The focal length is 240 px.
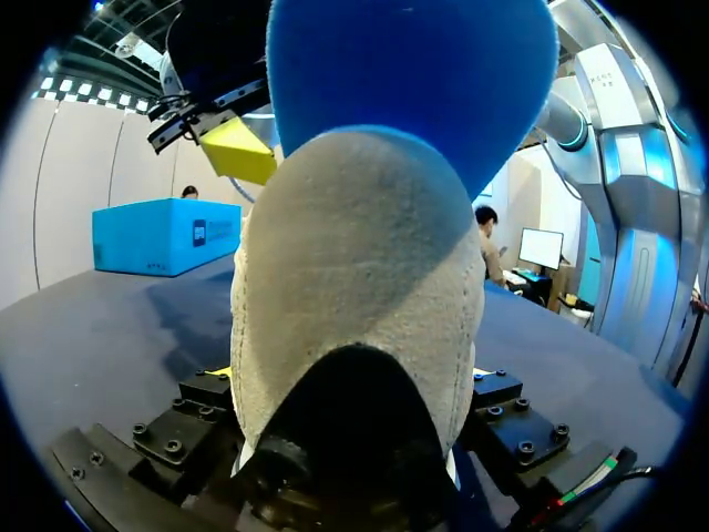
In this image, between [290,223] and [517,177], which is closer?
[290,223]

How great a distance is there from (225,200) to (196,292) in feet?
8.40

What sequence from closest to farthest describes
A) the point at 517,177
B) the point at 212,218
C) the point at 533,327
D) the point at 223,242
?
1. the point at 533,327
2. the point at 212,218
3. the point at 223,242
4. the point at 517,177

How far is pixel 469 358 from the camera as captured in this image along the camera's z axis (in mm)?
60

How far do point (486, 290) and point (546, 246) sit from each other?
223.6 centimetres

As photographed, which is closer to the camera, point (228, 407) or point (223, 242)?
point (228, 407)

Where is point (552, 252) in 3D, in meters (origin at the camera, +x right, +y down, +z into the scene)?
(1.981, -0.191, 1.691)

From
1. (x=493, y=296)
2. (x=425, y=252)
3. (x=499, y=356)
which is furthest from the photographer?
(x=493, y=296)

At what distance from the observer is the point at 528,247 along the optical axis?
2.04m

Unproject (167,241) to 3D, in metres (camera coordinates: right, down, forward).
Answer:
(-0.320, -0.053, 0.311)

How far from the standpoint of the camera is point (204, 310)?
22.4cm

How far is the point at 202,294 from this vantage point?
0.896 feet

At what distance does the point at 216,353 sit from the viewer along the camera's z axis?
154 mm

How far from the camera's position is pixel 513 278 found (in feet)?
5.91

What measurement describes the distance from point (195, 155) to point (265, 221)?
109.93 inches

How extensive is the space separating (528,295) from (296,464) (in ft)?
7.78

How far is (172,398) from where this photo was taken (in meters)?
0.09

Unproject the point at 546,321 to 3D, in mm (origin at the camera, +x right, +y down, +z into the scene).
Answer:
(274, 71, 241)

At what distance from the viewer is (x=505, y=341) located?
0.20m

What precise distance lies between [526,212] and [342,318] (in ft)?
9.99

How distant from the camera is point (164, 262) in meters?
0.32

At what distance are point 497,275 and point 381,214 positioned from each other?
1.85 m
